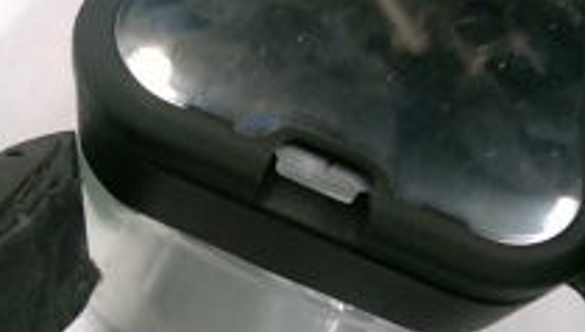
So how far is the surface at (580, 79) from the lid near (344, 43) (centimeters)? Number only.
3.8
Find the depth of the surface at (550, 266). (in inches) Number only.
3.0
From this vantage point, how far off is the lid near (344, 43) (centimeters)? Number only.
8.7
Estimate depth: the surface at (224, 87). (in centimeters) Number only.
7.7
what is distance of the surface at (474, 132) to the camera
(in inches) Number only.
3.3
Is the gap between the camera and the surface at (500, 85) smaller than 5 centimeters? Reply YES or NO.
NO
